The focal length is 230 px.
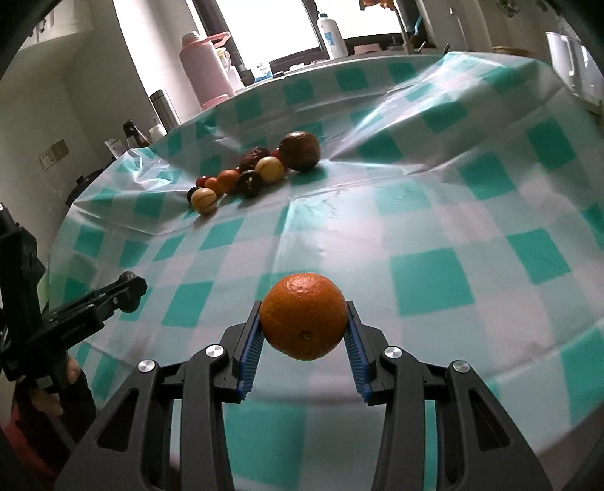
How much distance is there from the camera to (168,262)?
0.30 m

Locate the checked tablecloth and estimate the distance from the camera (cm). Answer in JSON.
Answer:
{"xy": [434, 234], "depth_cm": 18.1}

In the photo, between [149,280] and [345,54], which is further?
[345,54]

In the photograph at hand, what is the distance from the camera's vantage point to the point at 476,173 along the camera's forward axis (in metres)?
0.20

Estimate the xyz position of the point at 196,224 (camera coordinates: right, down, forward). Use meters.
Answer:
(-0.178, -0.043, 0.356)

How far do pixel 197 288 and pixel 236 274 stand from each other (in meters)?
0.05

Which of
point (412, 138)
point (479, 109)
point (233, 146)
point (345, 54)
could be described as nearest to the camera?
point (479, 109)

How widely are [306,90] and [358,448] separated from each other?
52.6 cm

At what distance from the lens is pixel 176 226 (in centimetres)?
39.0

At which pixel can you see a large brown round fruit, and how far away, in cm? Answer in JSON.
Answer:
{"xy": [300, 150], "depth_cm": 33.1}

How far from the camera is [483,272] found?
138 millimetres

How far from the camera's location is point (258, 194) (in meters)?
0.36

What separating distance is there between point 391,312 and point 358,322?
0.06 meters

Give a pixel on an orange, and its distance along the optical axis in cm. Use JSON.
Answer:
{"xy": [304, 315], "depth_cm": 9.1}

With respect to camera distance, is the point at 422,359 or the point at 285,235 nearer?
the point at 422,359

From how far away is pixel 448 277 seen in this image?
0.15 m

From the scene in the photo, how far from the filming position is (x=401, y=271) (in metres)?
0.17

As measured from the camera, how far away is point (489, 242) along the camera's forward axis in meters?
0.15

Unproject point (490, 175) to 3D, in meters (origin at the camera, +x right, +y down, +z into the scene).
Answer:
(0.211, -0.086, 0.191)

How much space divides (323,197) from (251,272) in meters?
0.13
